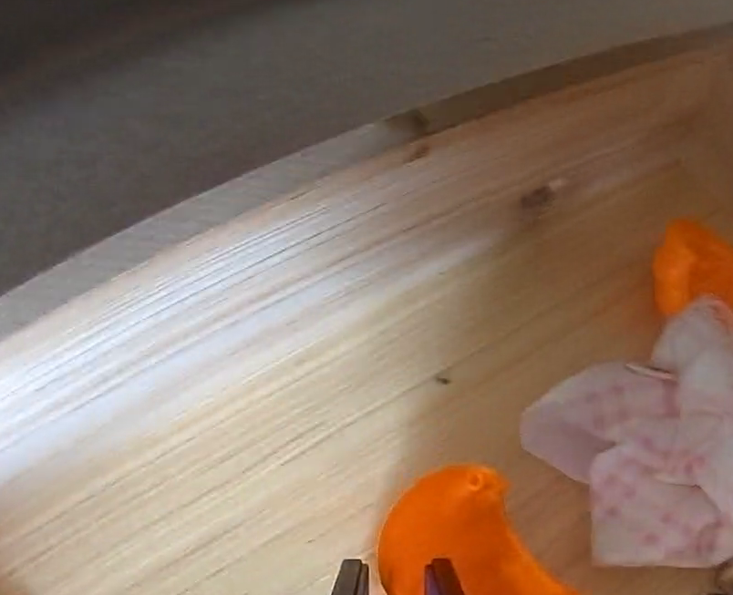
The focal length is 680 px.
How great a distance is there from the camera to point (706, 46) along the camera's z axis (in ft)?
0.702

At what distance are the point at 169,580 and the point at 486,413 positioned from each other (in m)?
0.100

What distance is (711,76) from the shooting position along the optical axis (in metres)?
0.221

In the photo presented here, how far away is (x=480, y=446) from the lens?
18.5cm

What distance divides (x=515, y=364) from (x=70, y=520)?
0.136 meters

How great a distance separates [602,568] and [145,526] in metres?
0.126

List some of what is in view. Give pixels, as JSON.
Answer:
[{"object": "orange half-shell", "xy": [462, 538]}]

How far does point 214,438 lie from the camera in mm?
176

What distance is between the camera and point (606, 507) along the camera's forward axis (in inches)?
6.62

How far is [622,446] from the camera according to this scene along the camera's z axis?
17.3 centimetres

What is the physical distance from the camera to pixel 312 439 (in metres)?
0.179

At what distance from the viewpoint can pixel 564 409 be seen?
0.587 feet

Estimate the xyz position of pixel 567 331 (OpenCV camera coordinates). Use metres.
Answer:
(0.063, 0.010, 0.207)

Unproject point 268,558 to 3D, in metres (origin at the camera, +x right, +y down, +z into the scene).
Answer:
(-0.026, 0.066, 0.163)
